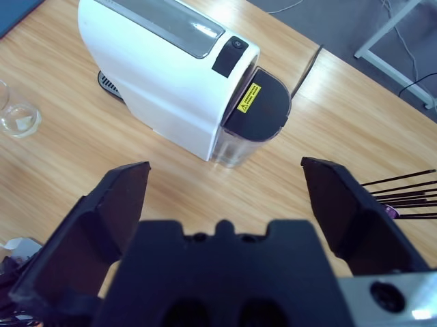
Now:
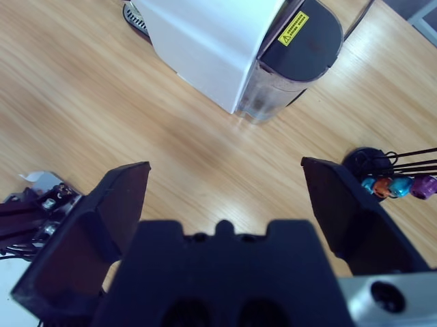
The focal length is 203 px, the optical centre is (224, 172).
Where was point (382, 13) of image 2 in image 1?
[327, 61]
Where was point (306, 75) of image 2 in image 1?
[264, 135]
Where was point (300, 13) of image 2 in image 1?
[253, 84]
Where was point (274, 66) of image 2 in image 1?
[236, 130]
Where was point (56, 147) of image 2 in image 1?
[34, 211]
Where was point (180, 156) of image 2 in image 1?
[161, 206]
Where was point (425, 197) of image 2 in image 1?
hidden
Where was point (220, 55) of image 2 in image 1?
[190, 121]
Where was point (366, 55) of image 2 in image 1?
[318, 98]
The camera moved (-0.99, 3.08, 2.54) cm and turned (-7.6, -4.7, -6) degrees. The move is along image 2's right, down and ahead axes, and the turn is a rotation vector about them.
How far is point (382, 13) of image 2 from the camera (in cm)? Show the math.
Match in image 1: (327, 61)
Lens distortion: too large to triangulate
Estimated depth ≈ 42.4 cm
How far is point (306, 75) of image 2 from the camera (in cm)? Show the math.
Match in image 1: (264, 135)
Lens distortion: small
With the camera's turn undone = (264, 135) rotated by (7.6, 4.7, 6) degrees = (289, 111)
Parallax in y = 111 − 75 = 36 px
Pixels from centre = 111 − 172 = -61 px
Depth = (focal length × move down − pixels from centre × move ahead) / parallax = (203 × 3.08 − (-61) × 2.54) / 36 = (625.24 − (-154.94)) / 36 = 780.18 / 36 = 21.7 cm
